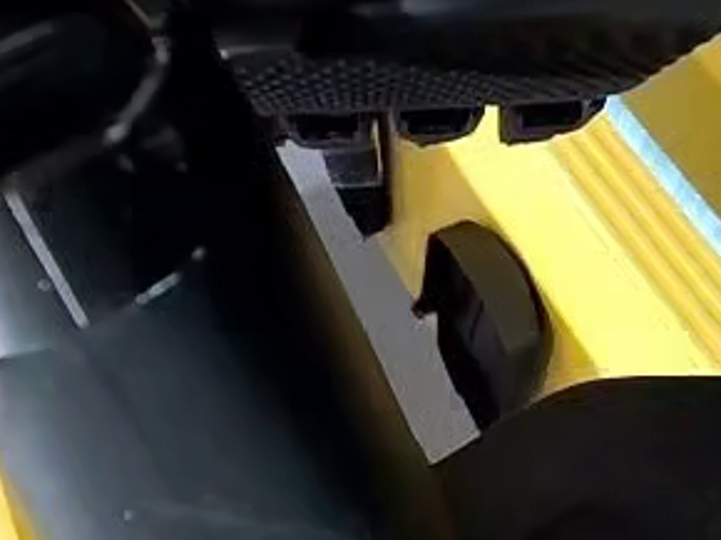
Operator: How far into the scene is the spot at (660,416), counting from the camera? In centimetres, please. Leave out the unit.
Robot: 10.4
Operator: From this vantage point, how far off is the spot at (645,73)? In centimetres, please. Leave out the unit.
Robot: 7.4
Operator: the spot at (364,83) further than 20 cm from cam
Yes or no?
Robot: no
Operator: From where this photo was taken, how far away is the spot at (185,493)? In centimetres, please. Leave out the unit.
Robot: 6.0
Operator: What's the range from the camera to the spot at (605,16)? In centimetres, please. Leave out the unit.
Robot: 6.1
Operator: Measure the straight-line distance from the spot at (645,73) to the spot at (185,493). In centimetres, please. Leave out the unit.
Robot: 5.7
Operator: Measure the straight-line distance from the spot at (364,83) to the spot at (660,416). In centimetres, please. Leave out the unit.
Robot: 6.3
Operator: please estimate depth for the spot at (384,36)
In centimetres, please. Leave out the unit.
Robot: 6.4
